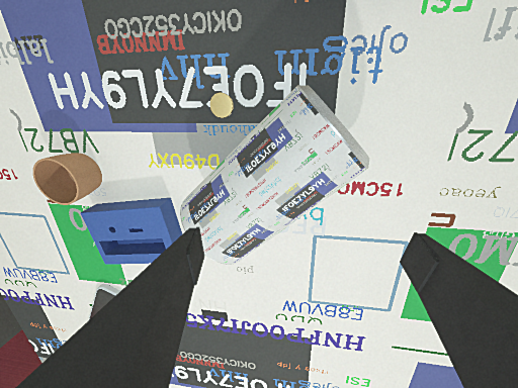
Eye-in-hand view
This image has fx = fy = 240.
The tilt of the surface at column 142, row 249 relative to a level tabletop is 89°.
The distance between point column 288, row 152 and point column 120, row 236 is 192 mm.
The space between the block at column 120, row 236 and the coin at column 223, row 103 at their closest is 91 mm.
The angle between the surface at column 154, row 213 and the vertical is 90°.
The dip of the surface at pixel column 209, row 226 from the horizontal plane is 15°.
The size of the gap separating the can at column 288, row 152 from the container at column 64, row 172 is 98 mm.
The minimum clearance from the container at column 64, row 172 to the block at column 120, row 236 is 13 mm.
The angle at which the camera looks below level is 65°.
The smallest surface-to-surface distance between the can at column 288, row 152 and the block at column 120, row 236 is 35 mm.
